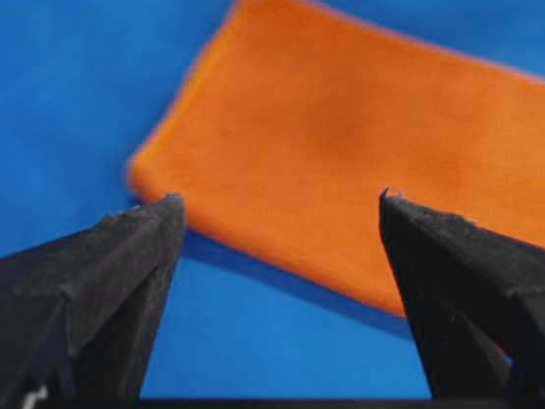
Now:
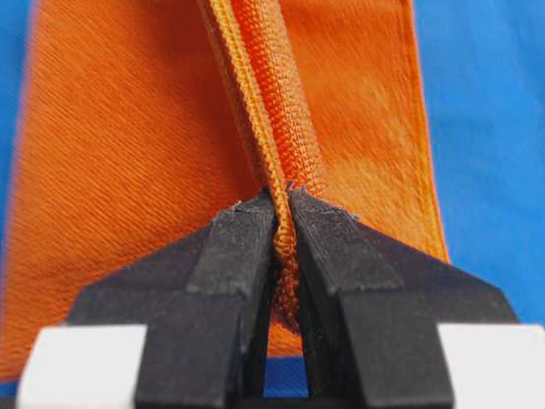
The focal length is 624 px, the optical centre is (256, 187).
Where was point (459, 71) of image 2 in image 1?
out of view
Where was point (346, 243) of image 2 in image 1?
on the gripper
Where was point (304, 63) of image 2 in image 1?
out of view
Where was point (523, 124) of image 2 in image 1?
out of view
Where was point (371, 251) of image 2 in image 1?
on the gripper
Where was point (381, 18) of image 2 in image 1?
out of view
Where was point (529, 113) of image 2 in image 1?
out of view
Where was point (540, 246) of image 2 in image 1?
out of view
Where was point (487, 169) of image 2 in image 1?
out of view
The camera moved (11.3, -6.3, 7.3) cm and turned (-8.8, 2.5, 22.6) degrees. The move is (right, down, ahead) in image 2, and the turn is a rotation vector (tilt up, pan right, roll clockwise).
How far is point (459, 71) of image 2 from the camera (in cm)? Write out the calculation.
In image 1: out of view, so can't triangulate
Depth ≈ 22.2 cm
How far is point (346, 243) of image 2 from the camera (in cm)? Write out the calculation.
In image 1: it moves with the camera, so can't triangulate
Depth ≈ 10.3 cm
